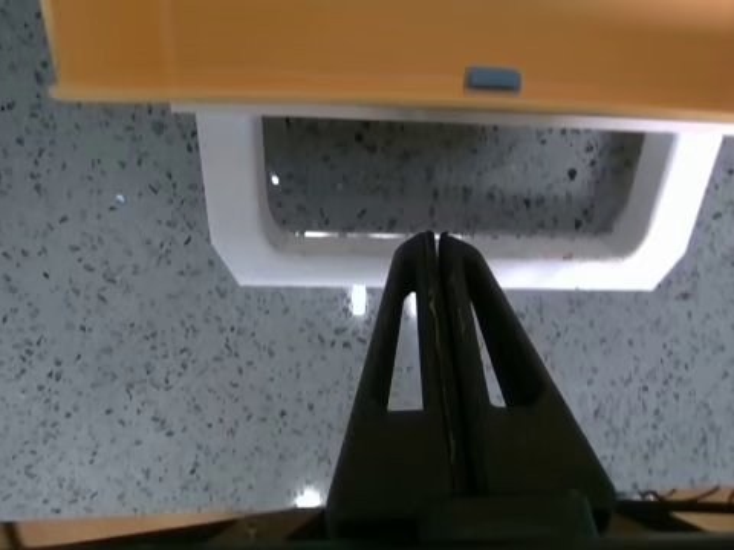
how far is it the spot at pixel column 617, row 207 to the white handle @ column 539, row 271
Answer in mm. A rough figure will do. Spell it out. -> Fifty-three millimetres
Tell me which of the white handle @ column 539, row 271 and the spot at pixel column 617, row 207 is more distant from the lens. -> The spot at pixel column 617, row 207
Who is nearer to the camera, the spot at pixel column 302, row 210 or the spot at pixel column 675, row 243? -> The spot at pixel column 675, row 243
Straight-line distance, the spot at pixel column 196, row 445 to the spot at pixel column 302, row 210 (mm)? A rough figure will do. Spell it out. -> One hundred fifteen millimetres
Estimate depth: the spot at pixel column 661, row 468. Answer in mm. A rough figure will do. Spell it out. -> Two hundred thirty millimetres
Give the depth of the spot at pixel column 196, row 445 relative to the camera. Answer in mm. A rough figure will do. Spell it out. -> Two hundred fifteen millimetres
What distance is the spot at pixel column 366, row 194 from the camera at (mm)? A rough figure will do. Spell it out. -> One hundred seventy-four millimetres
So how far away from us is the spot at pixel column 358, row 417 in this picture (mm)? A rough figure will do. Spell it out. -> Seventy-seven millimetres
